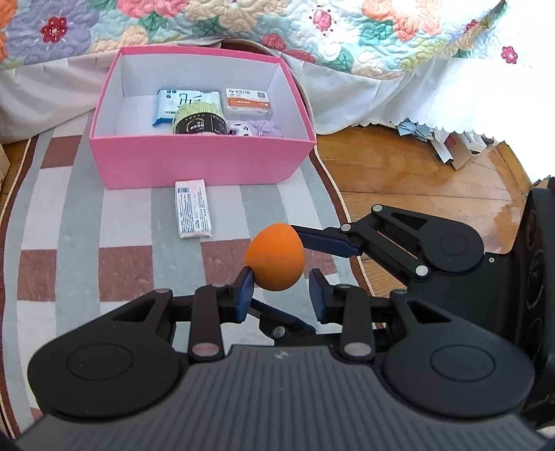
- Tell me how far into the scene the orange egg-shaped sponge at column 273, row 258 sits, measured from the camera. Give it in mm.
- Depth: 151 mm.
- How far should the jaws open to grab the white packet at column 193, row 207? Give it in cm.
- My estimate is 4.3 cm.
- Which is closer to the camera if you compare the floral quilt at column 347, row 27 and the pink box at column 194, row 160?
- The pink box is in front.
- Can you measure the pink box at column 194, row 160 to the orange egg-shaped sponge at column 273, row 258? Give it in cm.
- It comes to 20.4 cm.
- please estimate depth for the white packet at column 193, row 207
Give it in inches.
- About 12.5 in from the camera.
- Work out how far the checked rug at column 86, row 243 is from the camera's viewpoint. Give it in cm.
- The depth is 25.9 cm.
